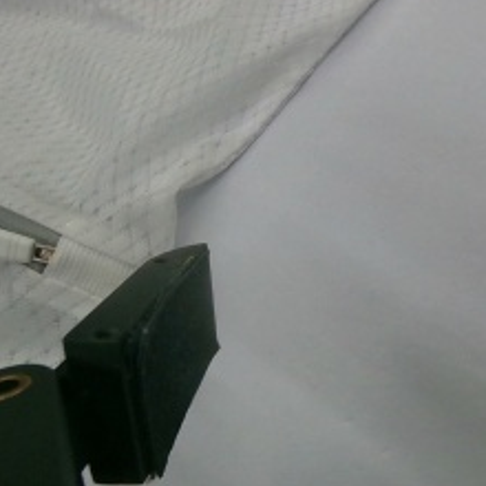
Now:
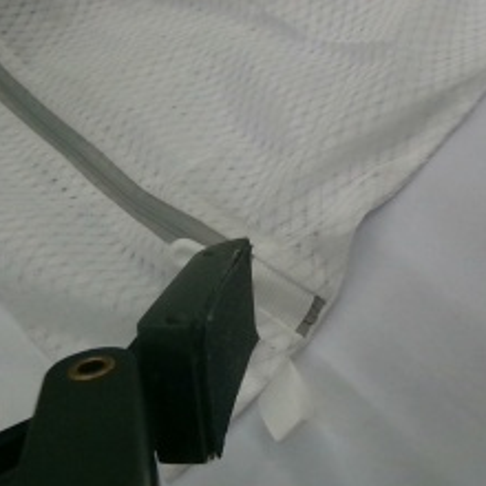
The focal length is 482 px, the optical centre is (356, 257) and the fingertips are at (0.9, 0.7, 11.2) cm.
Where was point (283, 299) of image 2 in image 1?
[100, 275]
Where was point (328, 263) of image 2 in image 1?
[149, 236]
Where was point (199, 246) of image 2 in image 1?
[15, 235]
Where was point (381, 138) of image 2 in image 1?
[207, 110]
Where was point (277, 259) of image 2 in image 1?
[86, 235]
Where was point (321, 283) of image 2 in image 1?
[143, 255]
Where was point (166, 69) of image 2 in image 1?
[0, 74]
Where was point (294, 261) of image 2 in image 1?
[107, 236]
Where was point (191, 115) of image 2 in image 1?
[23, 115]
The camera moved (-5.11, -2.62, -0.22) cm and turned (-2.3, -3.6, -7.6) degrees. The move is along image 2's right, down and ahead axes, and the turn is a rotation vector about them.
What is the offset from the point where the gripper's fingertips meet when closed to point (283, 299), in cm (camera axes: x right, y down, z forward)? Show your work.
In image 1: (100, 275)
Lens distortion: small
Without the rotation = (100, 275) rotated by (2.3, 3.6, 7.6) degrees = (139, 224)
Parallax in x = 139 - 283 = -144 px
Pixels from centre = 139 - 356 = -217 px
Depth = (focal length × move right - pixels from centre × move ahead) / parallax = (482 × (-5.11) - (-217) × (-0.22)) / (-144) = (-2463.02 - 47.74) / (-144) = -2510.76 / (-144) = 17.4 cm
Right of the camera = (x - centre x) × depth / focal length = (283 - 356) × 17.4 / 482 = -2.6 cm
Down from the camera = (y - centre y) × depth / focal length = (299 - 257) × 17.4 / 482 = 1.5 cm
Offset = (right, down, depth) - fingertips = (-2.6, 1.5, 17.4) - (0.9, 0.7, 11.2) = (-3.5, 0.8, 6.2) cm
Between the fingers? no
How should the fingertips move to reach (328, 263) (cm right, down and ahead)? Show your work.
In image 1: (149, 236)
Lens distortion: small
Without the rotation = (149, 236) rotated by (2.3, 3.6, 7.6) degrees = (189, 193)
Parallax in x = 189 - 328 = -139 px
Pixels from centre = 189 - 356 = -167 px
Depth = (focal length × move right - pixels from centre × move ahead) / parallax = (482 × (-5.11) - (-167) × (-0.22)) / (-139) = (-2463.02 - 36.74) / (-139) = -2499.76 / (-139) = 18.0 cm
Right of the camera = (x - centre x) × depth / focal length = (328 - 356) × 18.0 / 482 = -1.0 cm
Down from the camera = (y - centre y) × depth / focal length = (263 - 257) × 18.0 / 482 = 0.2 cm
Offset = (right, down, depth) - fingertips = (-1.0, 0.2, 18.0) - (0.9, 0.7, 11.2) = (-1.9, -0.5, 6.8) cm
Between the fingers? no
